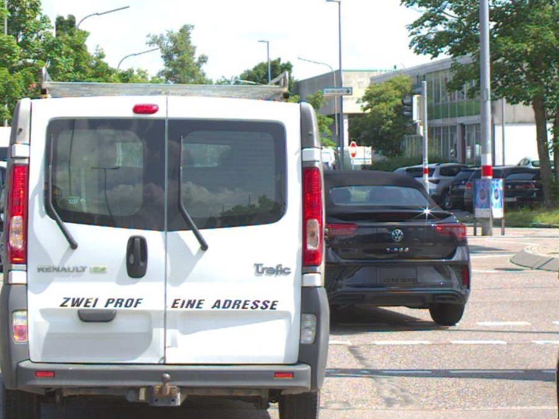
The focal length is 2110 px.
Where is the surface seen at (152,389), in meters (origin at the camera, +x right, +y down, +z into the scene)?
(-0.67, 0.95, 11.20)

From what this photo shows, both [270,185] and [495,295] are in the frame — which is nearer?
[270,185]

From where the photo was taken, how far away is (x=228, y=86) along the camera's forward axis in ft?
37.8

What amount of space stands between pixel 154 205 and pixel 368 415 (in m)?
1.90

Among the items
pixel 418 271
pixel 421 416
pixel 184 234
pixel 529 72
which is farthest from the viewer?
pixel 529 72

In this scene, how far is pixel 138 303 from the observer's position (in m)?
11.3

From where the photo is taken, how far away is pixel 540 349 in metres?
18.4

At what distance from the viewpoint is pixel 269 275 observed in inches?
446

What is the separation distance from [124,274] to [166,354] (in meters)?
0.48

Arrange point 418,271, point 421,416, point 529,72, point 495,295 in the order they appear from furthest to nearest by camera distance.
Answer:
point 529,72 > point 495,295 > point 418,271 > point 421,416

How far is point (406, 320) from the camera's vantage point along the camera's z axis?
2130 cm

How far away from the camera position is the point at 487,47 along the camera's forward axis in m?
58.3

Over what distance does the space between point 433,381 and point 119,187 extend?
3.30 metres

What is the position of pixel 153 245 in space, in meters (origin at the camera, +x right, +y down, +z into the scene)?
(-0.67, 0.19, 11.24)

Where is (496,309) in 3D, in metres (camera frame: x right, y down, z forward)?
(2.31, 1.06, 22.53)

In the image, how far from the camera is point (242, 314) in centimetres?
1130

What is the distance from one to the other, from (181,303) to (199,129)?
0.93 m

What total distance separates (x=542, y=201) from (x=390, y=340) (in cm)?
3840

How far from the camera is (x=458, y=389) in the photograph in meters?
15.1

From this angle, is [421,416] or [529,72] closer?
[421,416]

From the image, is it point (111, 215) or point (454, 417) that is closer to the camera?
point (111, 215)

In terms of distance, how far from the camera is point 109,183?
11.5 metres

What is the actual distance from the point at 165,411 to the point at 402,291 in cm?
881
